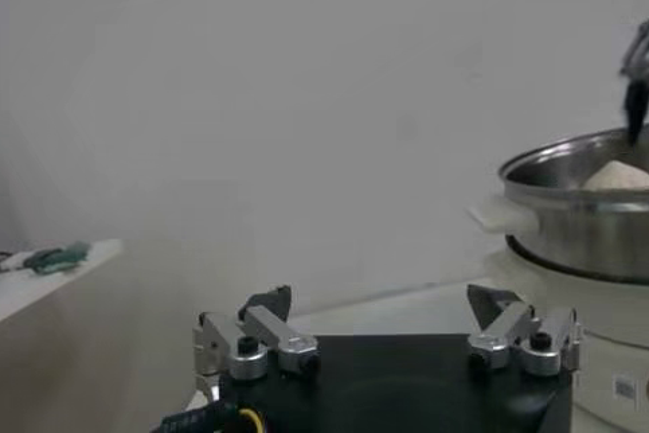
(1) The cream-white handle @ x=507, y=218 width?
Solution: It's about 2.4 inches across.
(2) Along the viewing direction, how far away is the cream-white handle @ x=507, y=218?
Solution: It's 15.7 inches away.
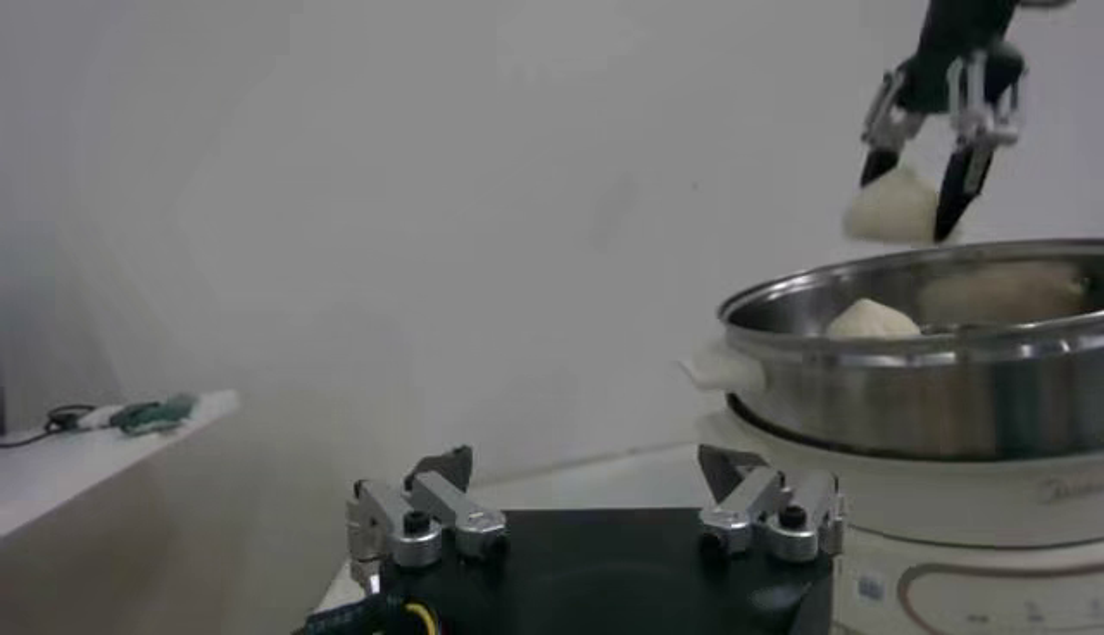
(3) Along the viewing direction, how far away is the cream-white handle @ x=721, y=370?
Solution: It's 16.0 inches away.
